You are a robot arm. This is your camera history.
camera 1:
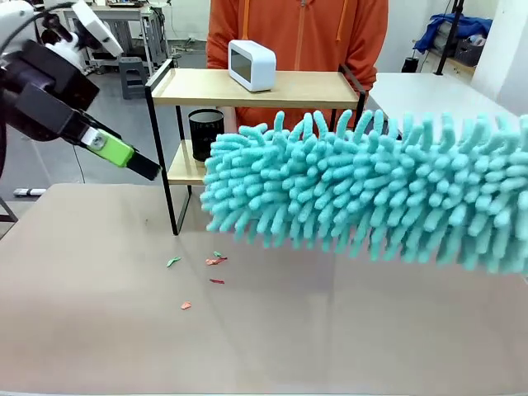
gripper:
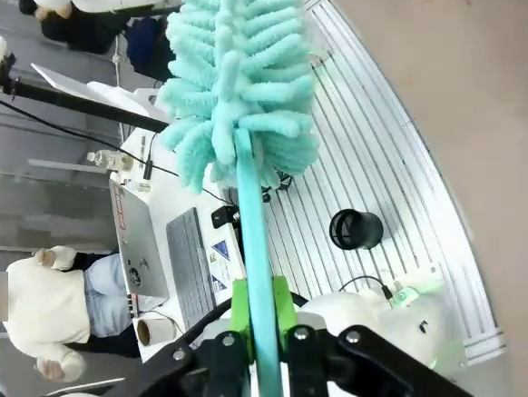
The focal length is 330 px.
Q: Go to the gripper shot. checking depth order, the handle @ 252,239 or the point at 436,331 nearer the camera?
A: The handle @ 252,239.
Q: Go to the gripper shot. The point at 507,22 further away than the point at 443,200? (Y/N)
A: N.
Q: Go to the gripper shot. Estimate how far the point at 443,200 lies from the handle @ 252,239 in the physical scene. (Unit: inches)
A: 23 inches.
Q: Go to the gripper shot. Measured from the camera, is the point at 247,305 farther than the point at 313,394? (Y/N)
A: Y.
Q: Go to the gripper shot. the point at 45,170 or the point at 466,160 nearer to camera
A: The point at 466,160.
